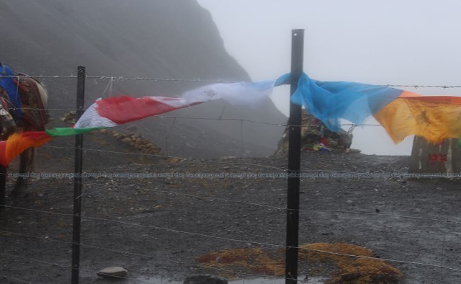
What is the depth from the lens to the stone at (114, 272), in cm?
526.0
